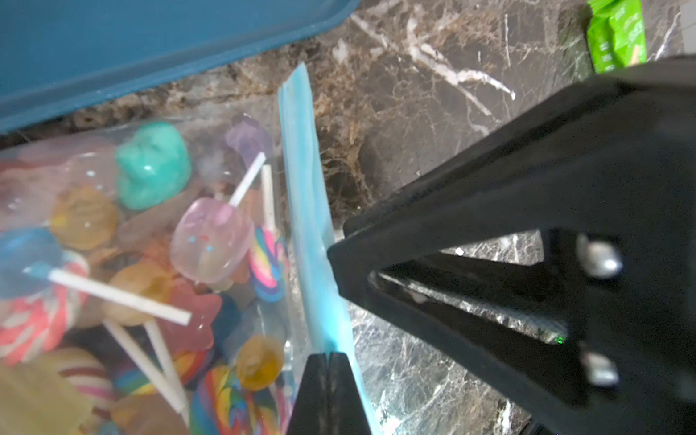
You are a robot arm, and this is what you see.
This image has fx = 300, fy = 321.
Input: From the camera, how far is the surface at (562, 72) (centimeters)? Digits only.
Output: 20.5
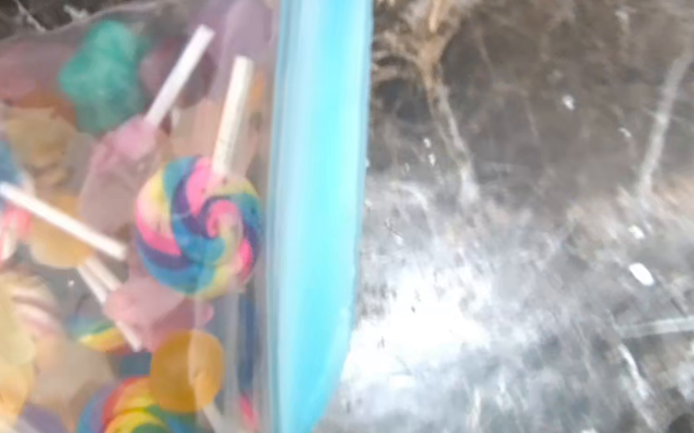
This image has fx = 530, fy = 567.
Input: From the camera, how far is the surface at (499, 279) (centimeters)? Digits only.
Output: 14.9
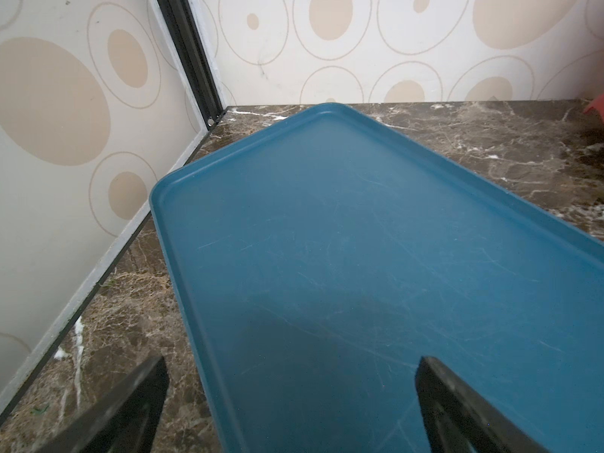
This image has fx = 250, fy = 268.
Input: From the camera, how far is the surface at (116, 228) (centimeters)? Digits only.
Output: 30.0
